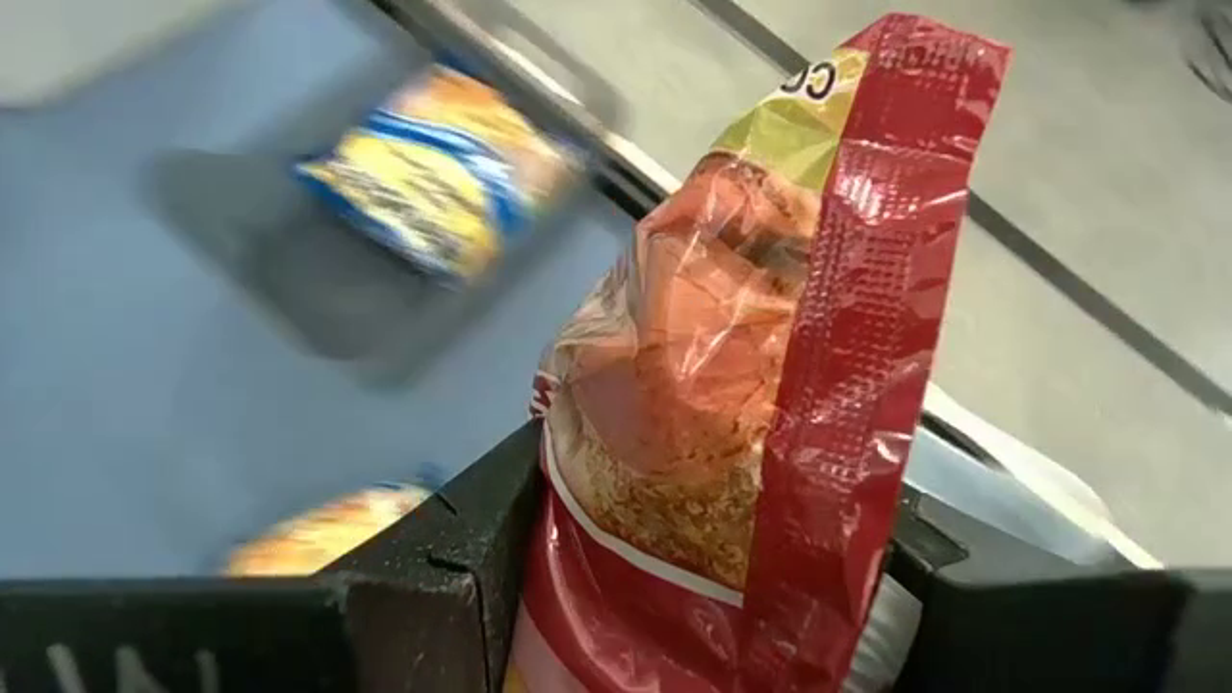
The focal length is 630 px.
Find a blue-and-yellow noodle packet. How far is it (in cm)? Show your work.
Location: (443, 174)
Edges: (378, 241), (495, 93)
Size in the image = sqrt((495 - 378)^2 + (241 - 93)^2) = 189 px
True size ≈ 10.3 cm
Distance from the camera = focal length * true size / size in the image = 630 * 10.3 / 189 = 34.3 cm
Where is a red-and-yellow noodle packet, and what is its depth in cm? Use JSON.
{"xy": [738, 362], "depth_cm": 6.8}
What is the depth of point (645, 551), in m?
0.070
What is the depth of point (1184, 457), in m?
1.339
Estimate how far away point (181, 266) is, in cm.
33.8
